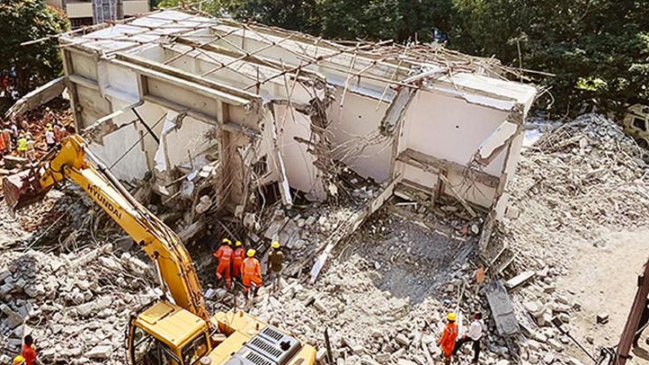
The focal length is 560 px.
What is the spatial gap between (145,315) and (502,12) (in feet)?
64.5

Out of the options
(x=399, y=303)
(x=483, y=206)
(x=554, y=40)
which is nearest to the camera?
(x=399, y=303)

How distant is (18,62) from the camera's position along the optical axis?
24861 mm

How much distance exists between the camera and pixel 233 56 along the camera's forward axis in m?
16.3

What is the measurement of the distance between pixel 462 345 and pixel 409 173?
4829 mm

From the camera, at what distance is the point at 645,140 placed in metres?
21.0

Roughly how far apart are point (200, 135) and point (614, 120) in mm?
15108

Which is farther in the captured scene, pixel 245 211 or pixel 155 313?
pixel 245 211

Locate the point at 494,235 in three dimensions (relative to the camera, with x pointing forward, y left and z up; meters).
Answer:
(13.40, -3.77, -1.18)

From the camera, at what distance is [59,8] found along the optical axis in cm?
3670

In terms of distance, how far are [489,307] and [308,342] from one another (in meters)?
3.98

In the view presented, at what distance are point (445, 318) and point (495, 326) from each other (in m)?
1.04

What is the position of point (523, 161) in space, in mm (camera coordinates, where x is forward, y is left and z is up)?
(17490, -5749, 639)

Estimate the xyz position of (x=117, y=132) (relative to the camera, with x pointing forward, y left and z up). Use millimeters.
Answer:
(16053, 6187, 1489)

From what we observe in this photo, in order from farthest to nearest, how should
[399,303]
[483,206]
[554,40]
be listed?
[554,40], [483,206], [399,303]

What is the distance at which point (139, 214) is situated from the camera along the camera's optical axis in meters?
9.24

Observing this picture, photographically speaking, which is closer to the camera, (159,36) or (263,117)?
(263,117)

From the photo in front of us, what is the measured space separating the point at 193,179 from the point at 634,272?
1077 centimetres

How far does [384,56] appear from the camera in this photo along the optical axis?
15.5 metres

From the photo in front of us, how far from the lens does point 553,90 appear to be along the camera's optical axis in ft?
71.8

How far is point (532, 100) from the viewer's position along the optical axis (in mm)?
13745

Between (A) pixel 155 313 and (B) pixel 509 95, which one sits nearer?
(A) pixel 155 313

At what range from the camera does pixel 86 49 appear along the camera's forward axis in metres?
15.9
